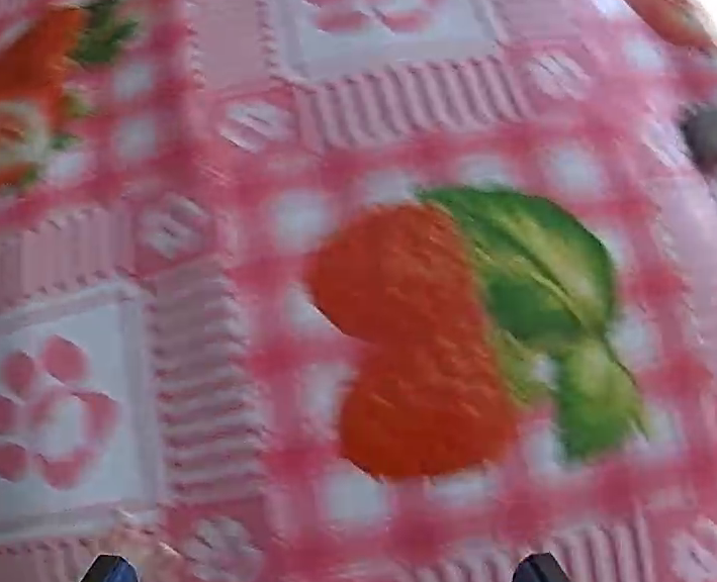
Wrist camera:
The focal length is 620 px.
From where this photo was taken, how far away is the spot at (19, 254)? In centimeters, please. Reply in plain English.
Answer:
The range from the camera to the spot at (19, 254) is 18.4 cm.
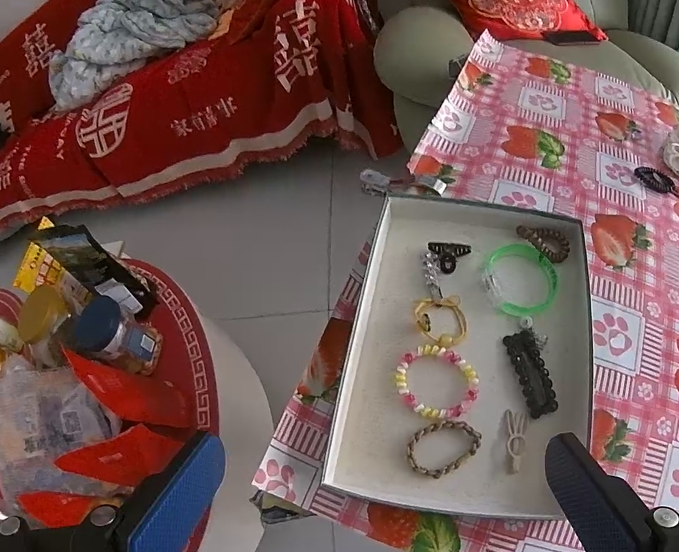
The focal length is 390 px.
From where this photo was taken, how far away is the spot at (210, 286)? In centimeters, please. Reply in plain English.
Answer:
The range from the camera to the spot at (210, 286) is 111.7 cm.
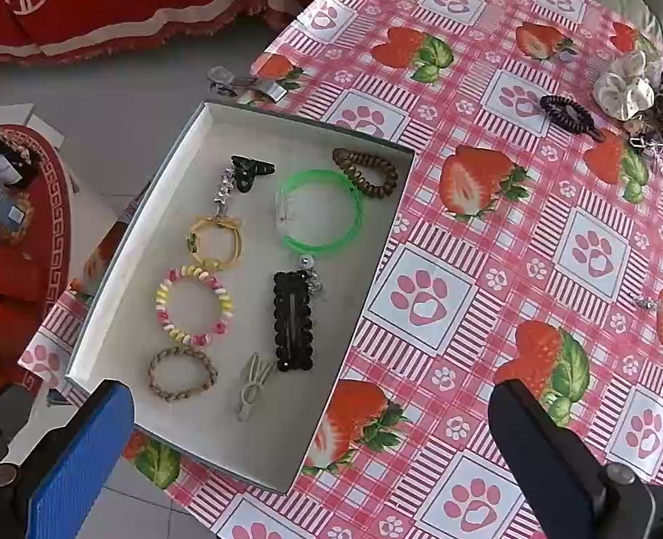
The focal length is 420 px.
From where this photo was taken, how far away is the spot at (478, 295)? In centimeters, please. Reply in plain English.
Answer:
The range from the camera to the spot at (478, 295) is 33.9 cm.
